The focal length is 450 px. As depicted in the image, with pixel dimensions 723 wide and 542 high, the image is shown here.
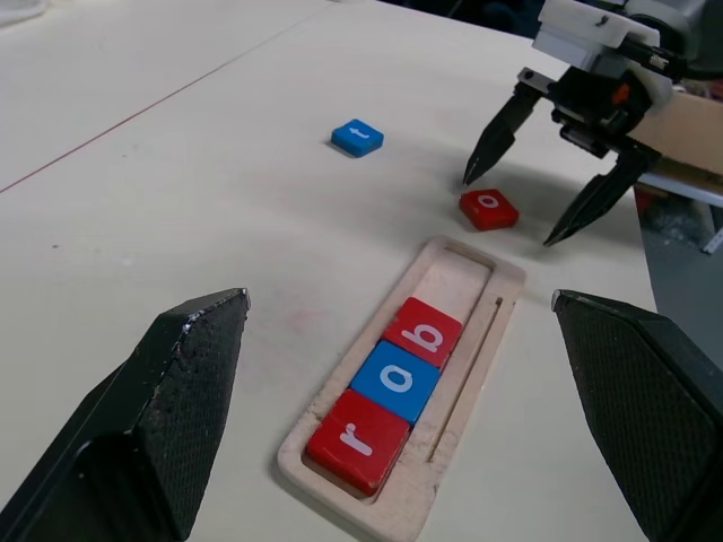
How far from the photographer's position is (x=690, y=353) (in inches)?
2.70

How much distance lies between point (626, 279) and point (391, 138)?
0.21 metres

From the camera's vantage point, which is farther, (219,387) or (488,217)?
(488,217)

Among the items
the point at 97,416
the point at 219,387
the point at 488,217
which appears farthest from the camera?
the point at 488,217

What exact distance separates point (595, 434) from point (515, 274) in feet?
0.68

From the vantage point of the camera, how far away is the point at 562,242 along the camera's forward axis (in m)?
0.31

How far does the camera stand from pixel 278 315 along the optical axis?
23.3cm

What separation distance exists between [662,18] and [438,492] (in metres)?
0.27

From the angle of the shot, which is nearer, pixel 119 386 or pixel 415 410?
pixel 119 386

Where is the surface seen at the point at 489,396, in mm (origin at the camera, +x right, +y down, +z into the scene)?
(62, 61, 216)

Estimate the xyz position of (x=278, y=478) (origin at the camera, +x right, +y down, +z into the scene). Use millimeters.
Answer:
(-33, 82, 176)

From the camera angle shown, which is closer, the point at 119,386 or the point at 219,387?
the point at 119,386

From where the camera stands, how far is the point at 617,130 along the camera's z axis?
27.3 cm

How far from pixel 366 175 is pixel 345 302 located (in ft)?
0.43

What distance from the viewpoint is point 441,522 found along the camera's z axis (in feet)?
0.56

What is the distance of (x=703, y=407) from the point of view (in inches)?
2.43

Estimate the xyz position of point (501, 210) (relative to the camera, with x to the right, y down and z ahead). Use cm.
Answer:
(9.9, -4.4, 31.6)

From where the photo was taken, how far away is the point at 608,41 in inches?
8.65

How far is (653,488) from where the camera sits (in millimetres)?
68

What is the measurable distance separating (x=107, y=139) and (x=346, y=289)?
22.2 centimetres

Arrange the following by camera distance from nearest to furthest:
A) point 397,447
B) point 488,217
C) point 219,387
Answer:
point 219,387 < point 397,447 < point 488,217

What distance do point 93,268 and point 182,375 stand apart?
209mm

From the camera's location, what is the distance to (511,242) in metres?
0.31
